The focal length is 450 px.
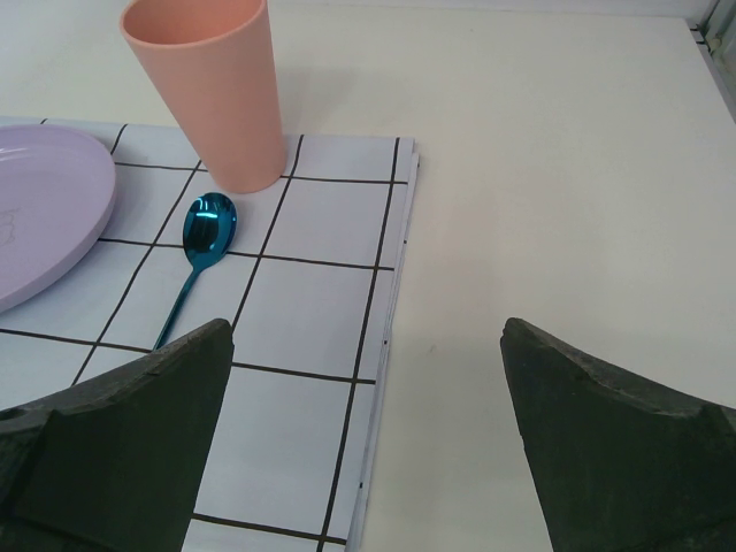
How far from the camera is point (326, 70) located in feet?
1.516

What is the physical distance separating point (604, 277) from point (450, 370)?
128 millimetres

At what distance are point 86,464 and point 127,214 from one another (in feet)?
1.059

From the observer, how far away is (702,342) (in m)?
0.270

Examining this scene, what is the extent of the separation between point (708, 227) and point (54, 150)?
52.3cm

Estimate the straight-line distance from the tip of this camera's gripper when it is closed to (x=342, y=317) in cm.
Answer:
14.0

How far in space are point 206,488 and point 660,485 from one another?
0.222 m

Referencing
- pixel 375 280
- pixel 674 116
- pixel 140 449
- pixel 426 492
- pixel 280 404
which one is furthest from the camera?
pixel 674 116

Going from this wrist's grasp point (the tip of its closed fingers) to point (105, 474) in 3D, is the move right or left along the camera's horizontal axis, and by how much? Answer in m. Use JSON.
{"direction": "left", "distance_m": 0.044}

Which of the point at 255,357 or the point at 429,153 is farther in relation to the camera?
the point at 429,153

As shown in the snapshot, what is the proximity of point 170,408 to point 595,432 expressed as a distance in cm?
9.2

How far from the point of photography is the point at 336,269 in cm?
31.0

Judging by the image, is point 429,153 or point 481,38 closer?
point 429,153

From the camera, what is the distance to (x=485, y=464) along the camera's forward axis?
0.234m

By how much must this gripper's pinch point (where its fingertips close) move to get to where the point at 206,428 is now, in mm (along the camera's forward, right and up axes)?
(-24, -44, -26)

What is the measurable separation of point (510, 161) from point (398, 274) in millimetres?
149

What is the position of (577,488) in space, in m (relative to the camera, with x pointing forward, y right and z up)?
(0.096, 0.045, -0.046)

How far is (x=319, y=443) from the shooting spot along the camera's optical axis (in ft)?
0.795

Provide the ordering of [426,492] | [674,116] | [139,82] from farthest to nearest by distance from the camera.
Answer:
[139,82] → [674,116] → [426,492]

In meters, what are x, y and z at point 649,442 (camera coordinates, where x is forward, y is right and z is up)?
(0.072, 0.045, -0.027)

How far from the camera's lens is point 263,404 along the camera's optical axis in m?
0.256

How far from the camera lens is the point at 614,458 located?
82mm

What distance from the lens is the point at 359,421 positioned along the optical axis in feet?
0.816

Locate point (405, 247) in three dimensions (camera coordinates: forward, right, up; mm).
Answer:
(320, 24, 20)

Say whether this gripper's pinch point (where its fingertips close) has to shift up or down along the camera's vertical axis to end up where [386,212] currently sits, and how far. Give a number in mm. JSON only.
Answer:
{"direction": "up", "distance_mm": 65}

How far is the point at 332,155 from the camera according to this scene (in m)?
0.379

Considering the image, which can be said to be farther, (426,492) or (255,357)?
(255,357)
